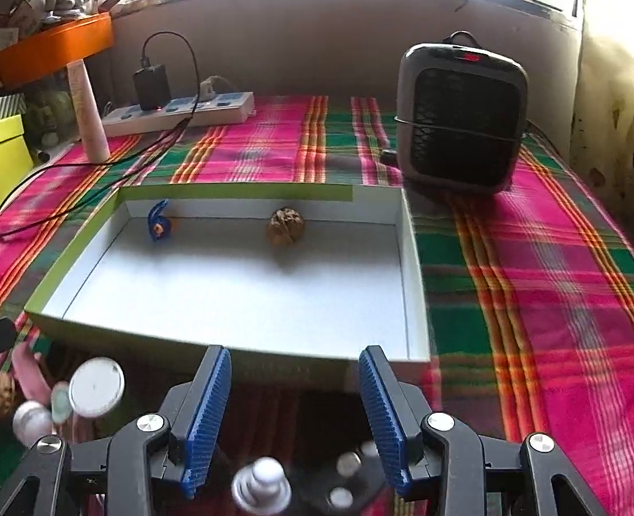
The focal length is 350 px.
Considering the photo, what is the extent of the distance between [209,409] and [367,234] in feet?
0.662

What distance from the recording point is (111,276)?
0.237 m

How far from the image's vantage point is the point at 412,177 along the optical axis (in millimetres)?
317

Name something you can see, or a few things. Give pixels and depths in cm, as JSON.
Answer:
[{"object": "white round lid", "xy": [97, 386], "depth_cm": 14.1}, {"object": "walnut", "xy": [286, 226], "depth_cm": 24.5}, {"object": "shallow white box", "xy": [237, 294], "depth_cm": 22.5}, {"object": "grey heater", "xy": [460, 122], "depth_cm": 26.7}]

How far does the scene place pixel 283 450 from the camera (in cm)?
15.2

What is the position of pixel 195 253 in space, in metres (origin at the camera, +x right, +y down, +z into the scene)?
(-0.092, -0.004, 0.254)

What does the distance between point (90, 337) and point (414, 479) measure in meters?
0.185

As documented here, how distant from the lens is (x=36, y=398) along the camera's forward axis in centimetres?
14.2

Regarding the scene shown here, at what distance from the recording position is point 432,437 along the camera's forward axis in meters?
0.072

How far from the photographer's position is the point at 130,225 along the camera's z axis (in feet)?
0.930

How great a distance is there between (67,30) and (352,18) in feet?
1.590

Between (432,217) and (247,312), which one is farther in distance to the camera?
(432,217)

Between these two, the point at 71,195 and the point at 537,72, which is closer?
the point at 71,195

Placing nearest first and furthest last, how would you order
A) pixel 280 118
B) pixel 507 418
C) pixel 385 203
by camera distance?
pixel 507 418 < pixel 385 203 < pixel 280 118

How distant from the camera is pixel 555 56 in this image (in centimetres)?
47.4

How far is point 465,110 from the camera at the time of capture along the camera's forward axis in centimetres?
25.9

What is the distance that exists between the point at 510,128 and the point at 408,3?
0.384 metres

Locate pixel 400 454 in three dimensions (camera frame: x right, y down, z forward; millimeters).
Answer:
(20, 44, 69)
